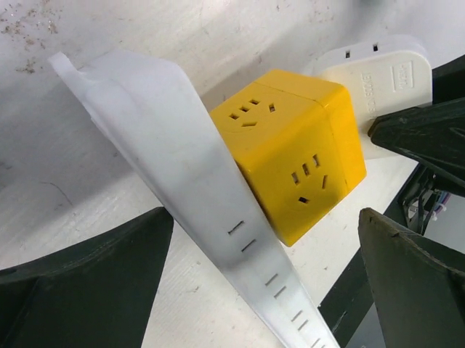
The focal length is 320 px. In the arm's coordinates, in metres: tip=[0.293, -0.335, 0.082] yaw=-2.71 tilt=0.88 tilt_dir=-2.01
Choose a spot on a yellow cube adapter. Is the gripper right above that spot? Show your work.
Yellow cube adapter: at (286, 121)
Where the gripper would land: (264, 213)
Offset right in the picture ≈ 0.006 m
Offset up in the picture ≈ 0.044 m
Picture right, in the arm's axes = (cos(yaw), sin(yaw)) = (cos(-2.71), sin(-2.71)) = (-0.908, -0.418)
Picture up, in the arm's axes = (-sin(yaw), cos(yaw)) = (0.418, -0.908)
Move = offset right * picture right + offset up * picture up = 0.006 * (-0.908, -0.418) + 0.044 * (0.418, -0.908) = (0.013, -0.042) m
Goal = tip + move = (0.293, -0.335) + (0.013, -0.042) = (0.306, -0.377) m
Distance to move = sqrt(0.013^2 + (-0.042)^2) = 0.044 m
Lined up (within 0.02 m)? 0.044 >= 0.02, so no
